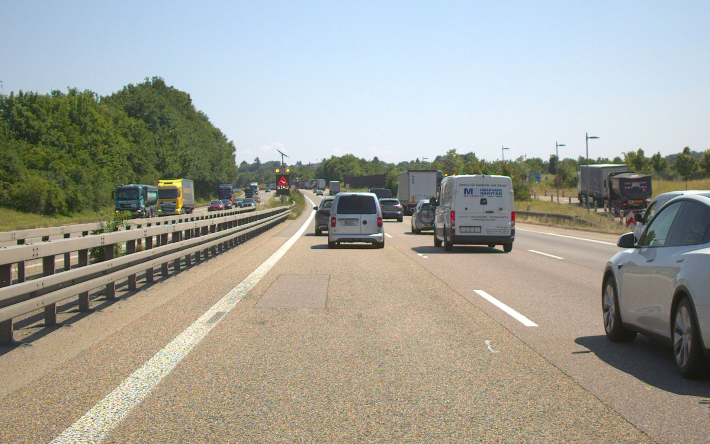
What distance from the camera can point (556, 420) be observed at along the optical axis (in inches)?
355

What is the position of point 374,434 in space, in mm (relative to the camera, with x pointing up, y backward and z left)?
(-1392, -8399, -129)

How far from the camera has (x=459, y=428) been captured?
8626 millimetres

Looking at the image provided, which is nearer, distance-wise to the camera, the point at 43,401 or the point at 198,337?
the point at 43,401

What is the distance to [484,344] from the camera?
13732 millimetres

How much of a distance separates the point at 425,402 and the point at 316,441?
179cm

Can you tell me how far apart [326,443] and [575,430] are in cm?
176

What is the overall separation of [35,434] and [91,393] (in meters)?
1.81

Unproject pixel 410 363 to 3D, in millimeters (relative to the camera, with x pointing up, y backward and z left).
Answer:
(-1328, -12050, -520)

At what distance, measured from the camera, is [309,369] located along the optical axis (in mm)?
11605

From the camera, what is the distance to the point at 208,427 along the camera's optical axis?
8.61 m

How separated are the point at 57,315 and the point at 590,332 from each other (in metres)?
6.25

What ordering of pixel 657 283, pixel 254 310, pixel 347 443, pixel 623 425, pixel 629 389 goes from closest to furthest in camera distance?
pixel 347 443 → pixel 623 425 → pixel 629 389 → pixel 657 283 → pixel 254 310

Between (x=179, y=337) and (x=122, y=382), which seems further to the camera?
(x=179, y=337)

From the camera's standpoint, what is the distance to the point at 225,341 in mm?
13791

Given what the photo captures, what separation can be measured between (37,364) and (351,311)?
21.5 ft

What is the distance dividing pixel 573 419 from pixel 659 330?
3540 millimetres

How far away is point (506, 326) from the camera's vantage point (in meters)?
15.6

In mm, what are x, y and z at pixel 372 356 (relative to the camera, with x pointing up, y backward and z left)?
(-1324, -12637, -170)

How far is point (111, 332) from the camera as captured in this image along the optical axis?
14629 mm

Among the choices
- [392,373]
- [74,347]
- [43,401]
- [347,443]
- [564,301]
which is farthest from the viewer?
[564,301]

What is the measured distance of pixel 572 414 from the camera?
9.20 metres
